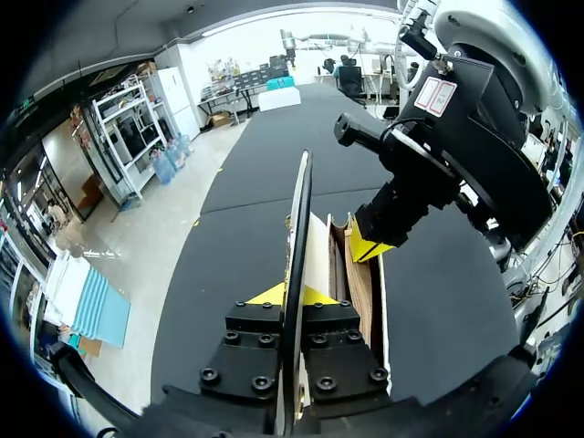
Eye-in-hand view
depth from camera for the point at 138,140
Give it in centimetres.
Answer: 259.6 cm.
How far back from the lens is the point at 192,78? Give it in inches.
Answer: 151.3 in.
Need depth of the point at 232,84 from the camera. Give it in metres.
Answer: 4.206 m.
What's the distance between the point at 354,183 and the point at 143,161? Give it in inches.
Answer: 164.0 in.
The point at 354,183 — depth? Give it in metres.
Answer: 0.473 m.
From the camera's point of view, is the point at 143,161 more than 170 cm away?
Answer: Yes.
